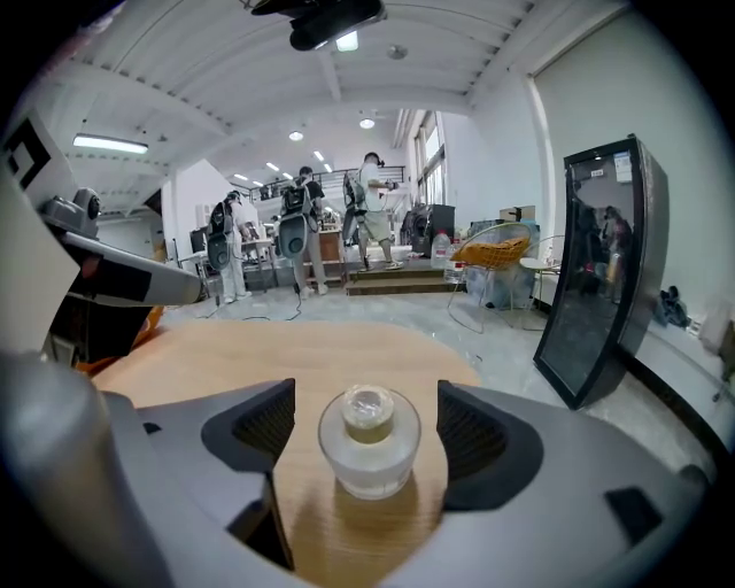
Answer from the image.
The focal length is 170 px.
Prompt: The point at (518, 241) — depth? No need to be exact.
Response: approx. 88 cm

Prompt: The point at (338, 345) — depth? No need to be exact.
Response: approx. 29 cm

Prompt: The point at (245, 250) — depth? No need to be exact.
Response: approx. 211 cm

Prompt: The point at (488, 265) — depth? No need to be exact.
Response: approx. 98 cm

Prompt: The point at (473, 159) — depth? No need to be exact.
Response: approx. 195 cm

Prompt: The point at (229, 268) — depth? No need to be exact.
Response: approx. 191 cm

